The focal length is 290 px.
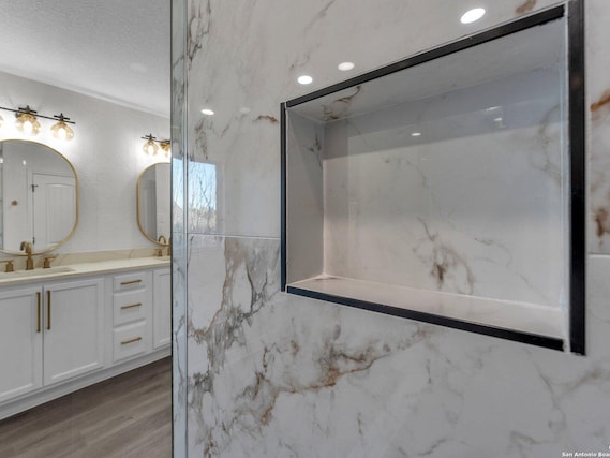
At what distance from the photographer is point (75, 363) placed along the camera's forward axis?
2154mm

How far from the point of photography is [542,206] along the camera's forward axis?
427mm

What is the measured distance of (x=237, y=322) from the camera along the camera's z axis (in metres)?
0.77

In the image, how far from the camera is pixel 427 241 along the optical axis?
543mm

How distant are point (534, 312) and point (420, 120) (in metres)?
0.37

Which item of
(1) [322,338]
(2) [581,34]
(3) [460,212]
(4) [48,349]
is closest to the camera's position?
(2) [581,34]

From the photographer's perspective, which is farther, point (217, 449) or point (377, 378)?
point (217, 449)

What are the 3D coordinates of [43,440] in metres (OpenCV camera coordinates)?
(-1.49, 1.21, 1.70)

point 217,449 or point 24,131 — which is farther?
point 24,131

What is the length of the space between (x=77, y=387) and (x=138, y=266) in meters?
0.96

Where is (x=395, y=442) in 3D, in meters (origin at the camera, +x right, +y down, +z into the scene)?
(0.15, 0.36, 0.50)

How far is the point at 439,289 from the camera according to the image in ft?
1.73

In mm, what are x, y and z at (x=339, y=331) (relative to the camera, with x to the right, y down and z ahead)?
(68, 200, 568)

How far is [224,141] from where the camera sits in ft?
2.65

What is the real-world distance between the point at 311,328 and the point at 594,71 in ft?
1.89

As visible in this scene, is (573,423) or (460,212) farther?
(460,212)

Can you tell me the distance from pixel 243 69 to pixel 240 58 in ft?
0.12

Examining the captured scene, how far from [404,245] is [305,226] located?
22 centimetres

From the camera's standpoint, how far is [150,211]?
3.08 meters

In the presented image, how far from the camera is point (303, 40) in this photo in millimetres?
611

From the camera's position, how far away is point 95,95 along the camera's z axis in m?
2.66

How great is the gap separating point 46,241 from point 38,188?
0.43 m

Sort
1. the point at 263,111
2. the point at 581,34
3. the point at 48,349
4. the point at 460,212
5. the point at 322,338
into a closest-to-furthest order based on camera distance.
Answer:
1. the point at 581,34
2. the point at 460,212
3. the point at 322,338
4. the point at 263,111
5. the point at 48,349
